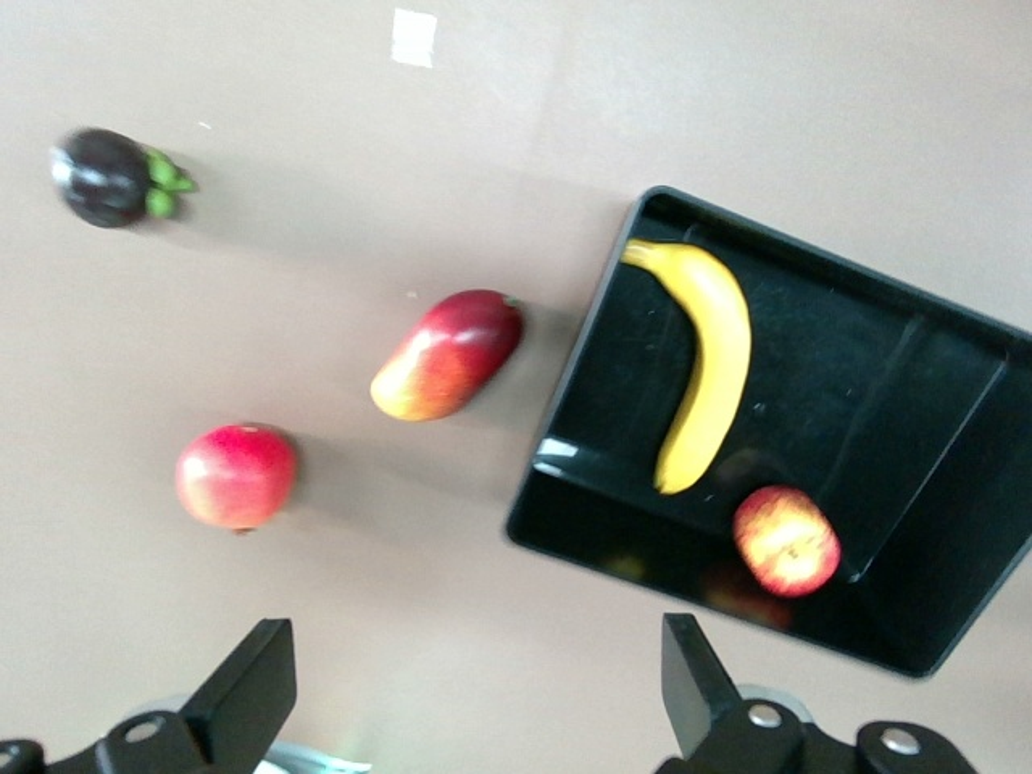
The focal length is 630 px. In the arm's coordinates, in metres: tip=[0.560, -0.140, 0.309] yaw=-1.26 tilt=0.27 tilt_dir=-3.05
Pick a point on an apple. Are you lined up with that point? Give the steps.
Apple: at (786, 540)
Where the gripper would land: (531, 327)
Error right in the image ≈ 0.183 m
Error up in the image ≈ -0.142 m
Image right, in the arm's axes = (cos(yaw), sin(yaw)) = (cos(-1.26), sin(-1.26)) = (0.306, -0.952)
Image up, in the arm's axes = (-sin(yaw), cos(yaw)) = (0.952, 0.306)
Move = error right × image right + error up × image up = 0.183 × (0.306, -0.952) + (-0.142) × (0.952, 0.306) = (-0.079, -0.218) m
New position = tip + move = (0.560, -0.140) + (-0.079, -0.218) = (0.481, -0.358) m
Length of the move = √((-0.079)² + (-0.218)²) = 0.232 m
Lined up (within 0.02 m)? 0.232 ≥ 0.02, so no
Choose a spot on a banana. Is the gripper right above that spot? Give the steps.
Banana: at (700, 282)
Where the gripper would land: (531, 327)
Error right in the image ≈ 0.112 m
Error up in the image ≈ 0.039 m
Image right, in the arm's axes = (cos(yaw), sin(yaw)) = (cos(-1.26), sin(-1.26)) = (0.306, -0.952)
Image up, in the arm's axes = (-sin(yaw), cos(yaw)) = (0.952, 0.306)
Move = error right × image right + error up × image up = 0.112 × (0.306, -0.952) + 0.039 × (0.952, 0.306) = (0.071, -0.095) m
New position = tip + move = (0.560, -0.140) + (0.071, -0.095) = (0.631, -0.235) m
Length of the move = √(0.071² + (-0.095)²) = 0.119 m
Lined up (within 0.02 m)? 0.119 ≥ 0.02, so no
